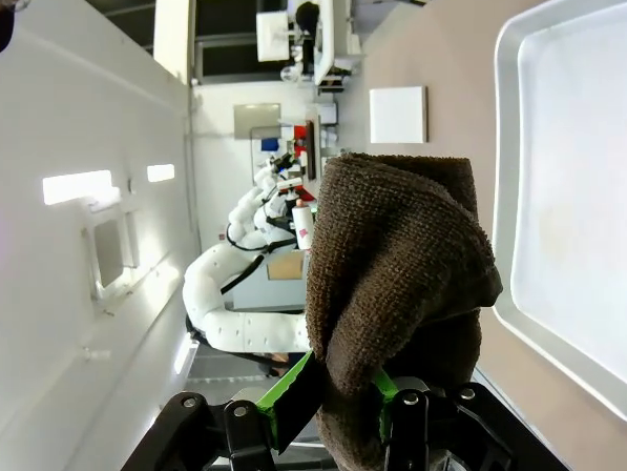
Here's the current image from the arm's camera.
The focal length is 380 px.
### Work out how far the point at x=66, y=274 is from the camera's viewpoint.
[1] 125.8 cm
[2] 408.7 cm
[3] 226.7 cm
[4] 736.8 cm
[3] 226.7 cm

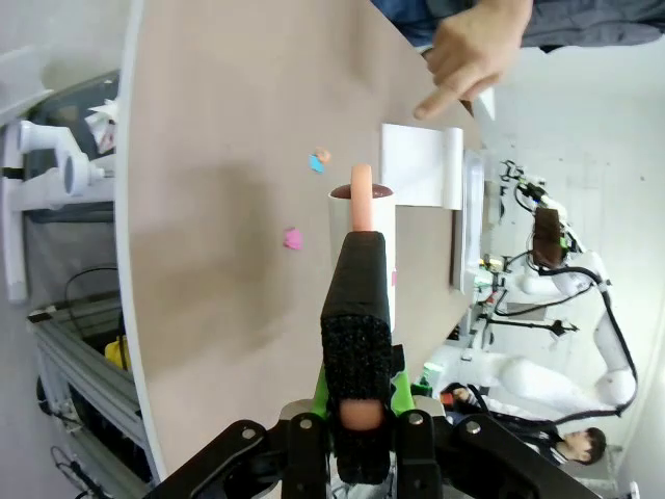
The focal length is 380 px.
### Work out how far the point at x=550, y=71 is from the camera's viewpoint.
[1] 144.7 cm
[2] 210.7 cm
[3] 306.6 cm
[3] 306.6 cm

